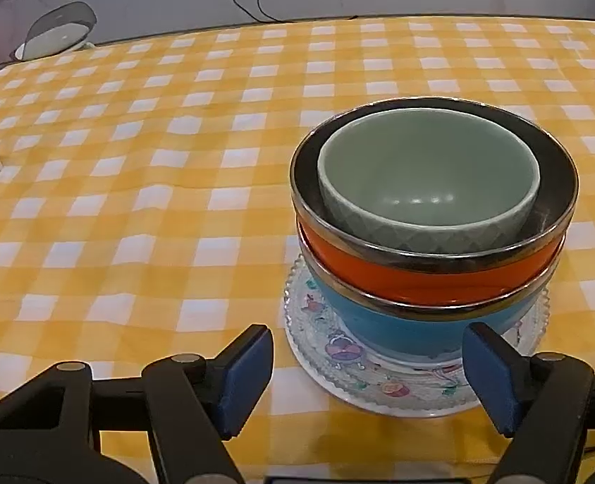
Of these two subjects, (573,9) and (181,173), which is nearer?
(181,173)

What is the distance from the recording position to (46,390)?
8.9cm

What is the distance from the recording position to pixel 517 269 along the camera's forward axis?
196 mm

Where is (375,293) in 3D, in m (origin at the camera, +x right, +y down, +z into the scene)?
(0.031, 0.021, 0.213)

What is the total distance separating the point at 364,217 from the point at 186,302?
16.6 cm

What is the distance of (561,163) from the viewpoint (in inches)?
8.56

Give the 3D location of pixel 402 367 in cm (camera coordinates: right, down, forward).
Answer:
(5.1, 6.3, 25.4)

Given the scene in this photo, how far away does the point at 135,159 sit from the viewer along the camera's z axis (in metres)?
0.441

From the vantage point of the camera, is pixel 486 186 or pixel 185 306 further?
pixel 185 306

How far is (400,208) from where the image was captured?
0.250 meters

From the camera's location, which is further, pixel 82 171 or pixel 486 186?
pixel 82 171

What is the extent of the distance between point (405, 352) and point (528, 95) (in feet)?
1.163

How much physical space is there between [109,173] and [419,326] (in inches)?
12.39

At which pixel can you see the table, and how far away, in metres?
(152,132), 0.468 metres

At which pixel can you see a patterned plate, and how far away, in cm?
(319, 362), 27.3 cm

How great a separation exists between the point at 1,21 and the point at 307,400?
207.1 cm

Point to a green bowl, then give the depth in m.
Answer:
[427, 182], 0.254 m

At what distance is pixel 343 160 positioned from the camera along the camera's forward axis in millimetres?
247

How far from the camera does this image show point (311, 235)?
22.7 centimetres

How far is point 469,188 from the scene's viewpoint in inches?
9.60
